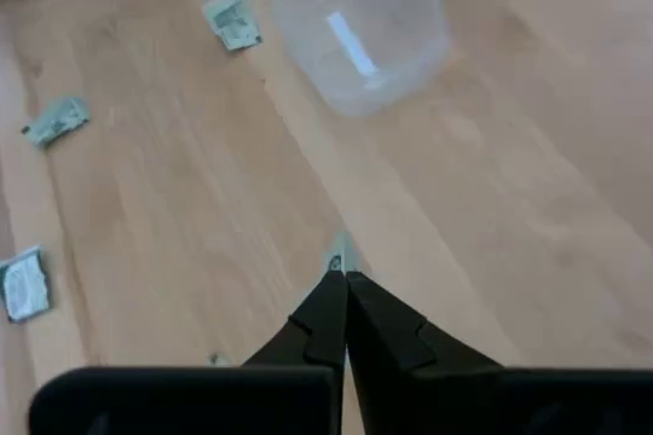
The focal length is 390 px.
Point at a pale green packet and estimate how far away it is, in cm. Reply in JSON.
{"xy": [64, 116], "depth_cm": 33.6}
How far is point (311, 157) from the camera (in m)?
0.28
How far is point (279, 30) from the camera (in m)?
0.33
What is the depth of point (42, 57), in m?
0.38
